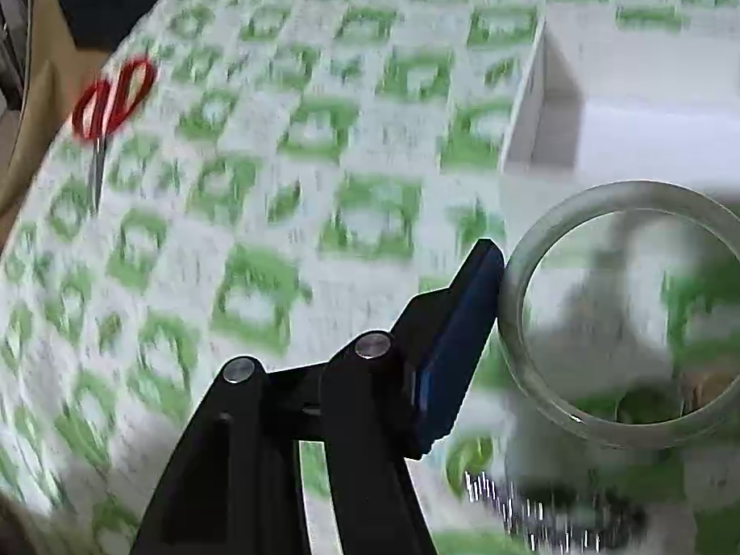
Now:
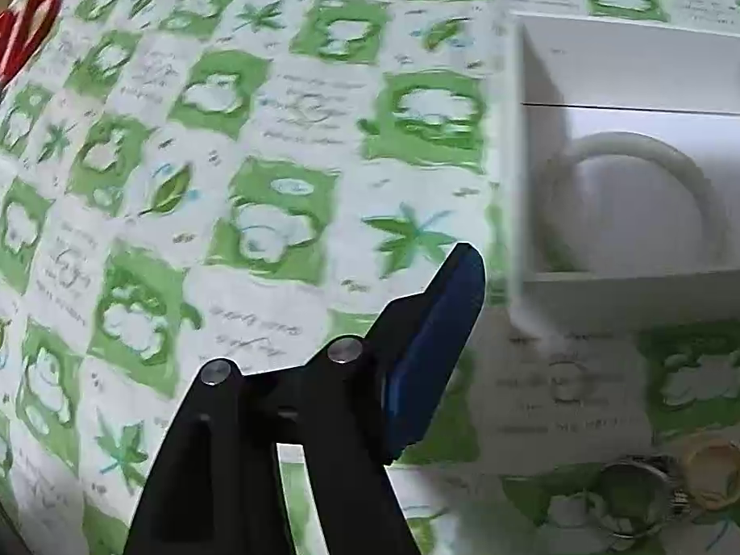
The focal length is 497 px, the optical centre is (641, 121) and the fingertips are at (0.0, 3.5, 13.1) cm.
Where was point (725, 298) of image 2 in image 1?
[734, 262]
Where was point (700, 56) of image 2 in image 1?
[703, 61]
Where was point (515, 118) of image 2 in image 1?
[537, 113]
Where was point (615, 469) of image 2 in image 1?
[637, 397]
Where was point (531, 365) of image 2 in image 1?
[568, 316]
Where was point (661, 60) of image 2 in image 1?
[669, 63]
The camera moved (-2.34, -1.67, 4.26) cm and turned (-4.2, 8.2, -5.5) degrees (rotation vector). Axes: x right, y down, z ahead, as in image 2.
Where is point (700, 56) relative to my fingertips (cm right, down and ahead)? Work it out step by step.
In image 1: (703, 61)
Lens distortion: small
With the camera's turn undone = (703, 61) rotated by (4.2, -8.2, 5.5) degrees = (639, 27)
Parallax in x = 639 − 700 = -61 px
Pixels from centre = 639 − 641 = -2 px
Depth = (focal length × move right − pixels from centre × move ahead) / parallax = (497 × (-2.34) − (-2) × 4.26) / (-61) = (-1162.98 − (-8.52)) / (-61) = -1154.46 / (-61) = 18.9 cm
Right of the camera = (x − centre x) × depth / focal length = (700 − 641) × 18.9 / 497 = 2.2 cm
Down from the camera = (y − centre y) × depth / focal length = (56 − 121) × 18.9 / 497 = -2.5 cm
Offset = (right, down, depth) − fingertips = (2.2, -2.5, 18.9) − (0.0, 3.5, 13.1) = (2.2, -6.0, 5.8) cm
Between the fingers? no
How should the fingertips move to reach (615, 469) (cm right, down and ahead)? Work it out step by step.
In image 1: (637, 397)
Lens distortion: too large to triangulate
Depth ≈ 11.0 cm
Right of the camera ≈ -0.7 cm
Down from the camera ≈ 9.4 cm
Offset = (right, down, depth) − fingertips = (-0.7, 9.4, 11.0) − (0.0, 3.5, 13.1) = (-0.7, 5.9, -2.1) cm
Between the fingers? no
